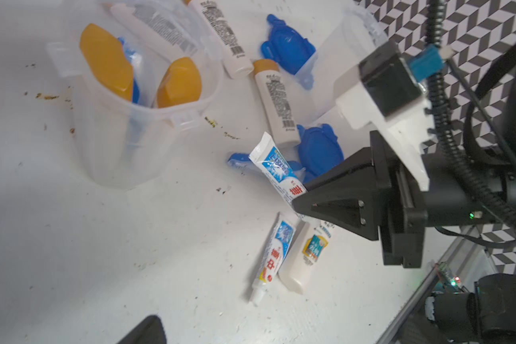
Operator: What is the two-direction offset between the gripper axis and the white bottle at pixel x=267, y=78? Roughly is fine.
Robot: 5 millimetres left and 29 millimetres up
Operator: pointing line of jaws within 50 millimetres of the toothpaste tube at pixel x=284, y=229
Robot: No
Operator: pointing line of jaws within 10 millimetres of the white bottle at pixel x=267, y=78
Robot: No
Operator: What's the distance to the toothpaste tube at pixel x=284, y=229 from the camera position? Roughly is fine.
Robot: 323 millimetres
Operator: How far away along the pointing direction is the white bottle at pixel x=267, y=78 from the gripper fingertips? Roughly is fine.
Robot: 321 millimetres
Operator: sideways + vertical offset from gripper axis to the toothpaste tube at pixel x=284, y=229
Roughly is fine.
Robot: 15 millimetres right and 116 millimetres down
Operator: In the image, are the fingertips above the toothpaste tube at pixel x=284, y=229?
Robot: No
